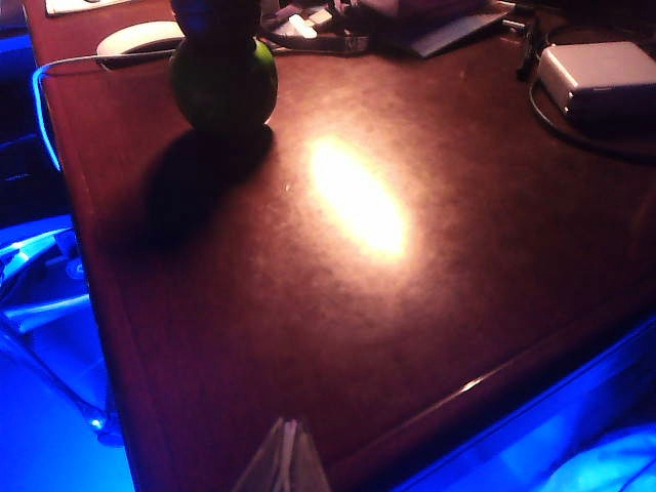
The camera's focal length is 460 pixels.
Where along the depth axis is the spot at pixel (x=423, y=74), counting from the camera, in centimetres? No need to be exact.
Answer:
Around 45 centimetres.
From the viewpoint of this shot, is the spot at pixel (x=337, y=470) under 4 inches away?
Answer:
No.
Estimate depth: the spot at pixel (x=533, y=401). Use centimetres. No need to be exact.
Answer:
Around 21 centimetres.
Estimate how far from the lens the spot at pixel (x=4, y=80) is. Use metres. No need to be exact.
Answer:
Around 1.07 metres.
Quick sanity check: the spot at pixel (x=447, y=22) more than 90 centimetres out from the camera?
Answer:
No.
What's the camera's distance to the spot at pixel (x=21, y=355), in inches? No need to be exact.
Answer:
Around 40 inches.
